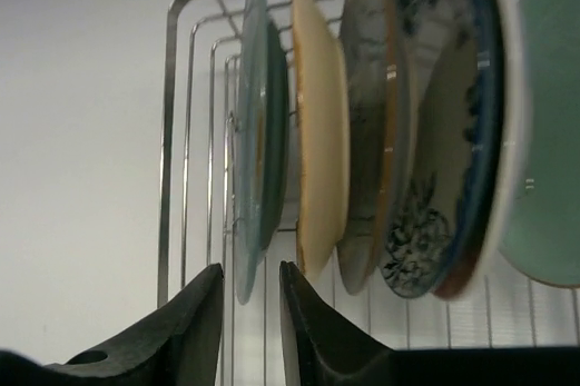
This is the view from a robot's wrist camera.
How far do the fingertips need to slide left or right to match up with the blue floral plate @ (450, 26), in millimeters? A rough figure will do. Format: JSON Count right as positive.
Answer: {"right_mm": 104}
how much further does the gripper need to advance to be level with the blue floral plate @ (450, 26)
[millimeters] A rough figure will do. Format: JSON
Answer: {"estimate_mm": 146}
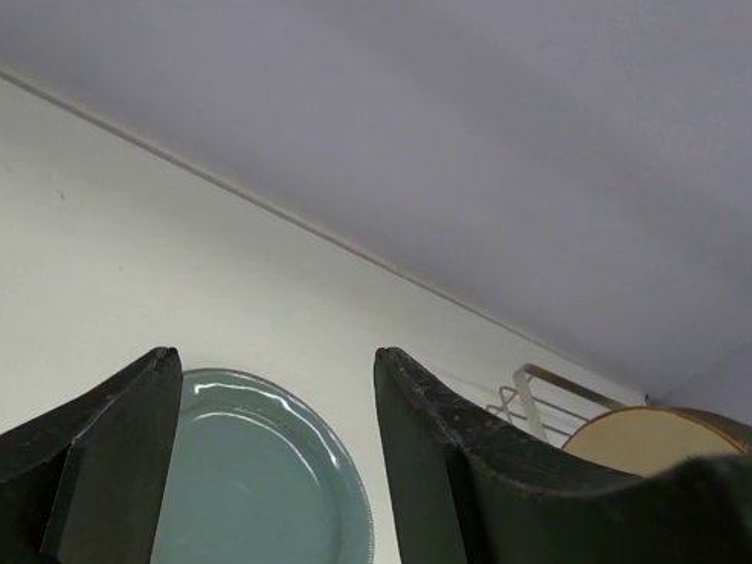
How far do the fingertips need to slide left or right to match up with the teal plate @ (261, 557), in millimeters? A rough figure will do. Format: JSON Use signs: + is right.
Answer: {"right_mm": -19}
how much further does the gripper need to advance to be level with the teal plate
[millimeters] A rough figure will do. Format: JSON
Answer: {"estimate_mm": 33}
